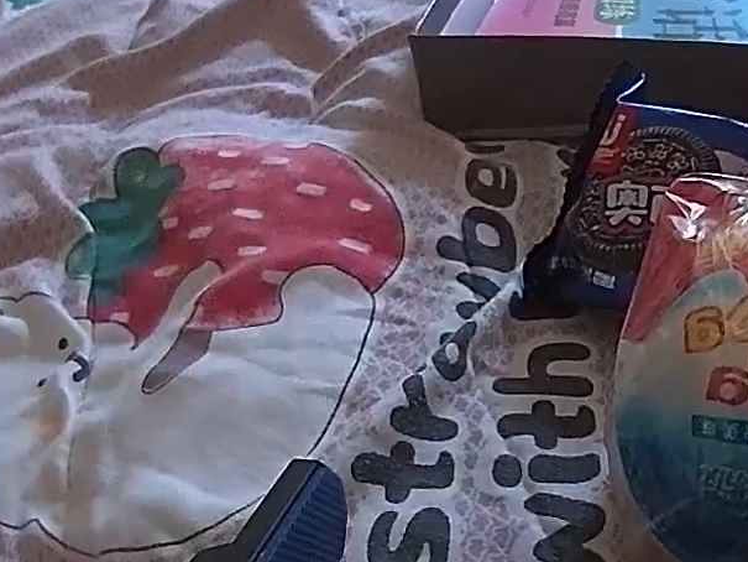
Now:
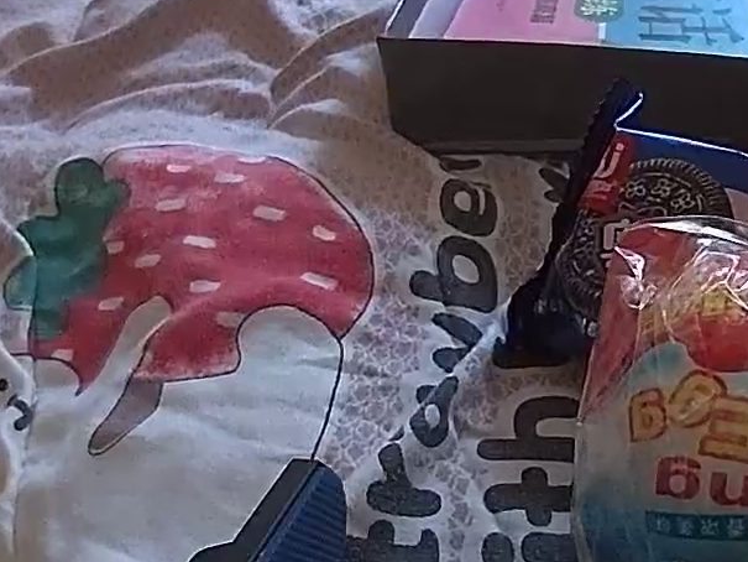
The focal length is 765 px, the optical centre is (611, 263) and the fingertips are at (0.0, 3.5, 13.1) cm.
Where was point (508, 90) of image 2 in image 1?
[531, 85]
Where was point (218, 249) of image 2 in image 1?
[264, 220]
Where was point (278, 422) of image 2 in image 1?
[316, 362]
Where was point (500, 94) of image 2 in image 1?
[523, 88]
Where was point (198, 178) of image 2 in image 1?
[247, 161]
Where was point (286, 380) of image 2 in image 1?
[323, 328]
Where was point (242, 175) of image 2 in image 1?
[287, 158]
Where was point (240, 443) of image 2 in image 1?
[280, 379]
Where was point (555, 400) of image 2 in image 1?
[566, 346]
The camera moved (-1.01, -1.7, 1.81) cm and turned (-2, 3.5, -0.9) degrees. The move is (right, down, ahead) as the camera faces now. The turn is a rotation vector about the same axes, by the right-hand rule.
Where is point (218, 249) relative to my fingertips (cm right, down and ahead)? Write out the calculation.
Same point in image 1: (264, 220)
Lens distortion: large, but it mostly cancels out here
Corrected for the turn = (264, 220) rotated by (2, -3.5, 0.9) degrees = (206, 185)
Disparity in y = 185 - 249 = -64 px
Pixels from centre = 185 - 263 = -78 px
Depth = (focal length · move down - pixels from centre · move ahead) / disparity = (765 · (-1.7) - (-78) · 1.81) / (-64) = (-1300.5 - (-141.18)) / (-64) = -1159.32 / (-64) = 18.1 cm
Right of the camera ≈ -10.3 cm
Down from the camera ≈ -0.4 cm
Offset = (right, down, depth) - fingertips = (-10.3, -0.4, 18.1) - (0.0, 3.5, 13.1) = (-10.3, -3.9, 5.0) cm
Between the fingers? no
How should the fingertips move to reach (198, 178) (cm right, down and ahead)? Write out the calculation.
Same point in image 1: (247, 161)
Lens distortion: large, but it mostly cancels out here
Corrected for the turn = (247, 161) rotated by (2, -3.5, 0.9) degrees = (188, 124)
Disparity in y = 124 - 178 = -54 px
Pixels from centre = 124 - 263 = -139 px
Depth = (focal length · move down - pixels from centre · move ahead) / disparity = (765 · (-1.7) - (-139) · 1.81) / (-54) = (-1300.5 - (-251.59)) / (-54) = -1048.91 / (-54) = 19.4 cm
Right of the camera ≈ -11.7 cm
Down from the camera ≈ -2.4 cm
Offset = (right, down, depth) - fingertips = (-11.7, -2.4, 19.4) - (0.0, 3.5, 13.1) = (-11.7, -5.9, 6.3) cm
Between the fingers? no
